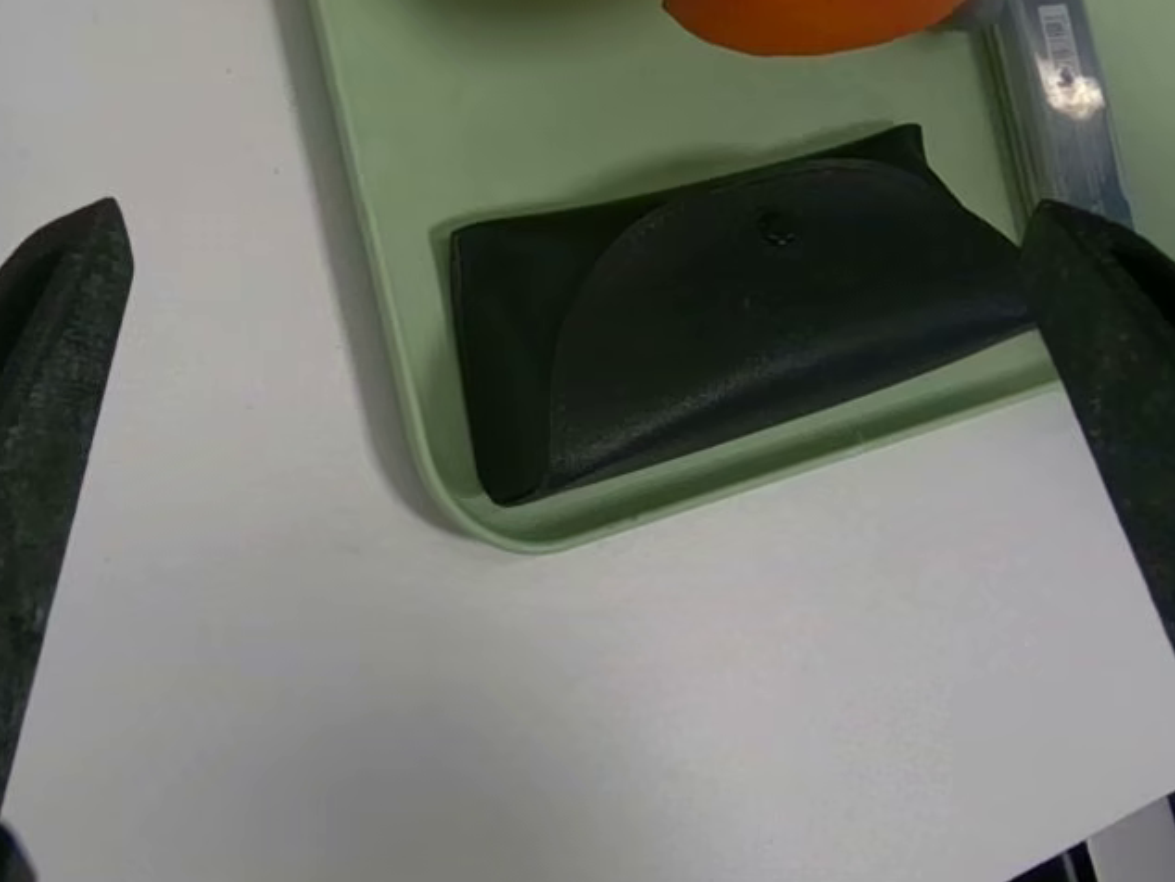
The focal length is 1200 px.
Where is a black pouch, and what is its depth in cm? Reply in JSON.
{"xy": [679, 315], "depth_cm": 30.0}
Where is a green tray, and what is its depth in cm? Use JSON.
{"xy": [530, 97], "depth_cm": 33.3}
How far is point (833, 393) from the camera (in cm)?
32.0
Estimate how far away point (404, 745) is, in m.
0.301
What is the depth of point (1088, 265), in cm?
10.7
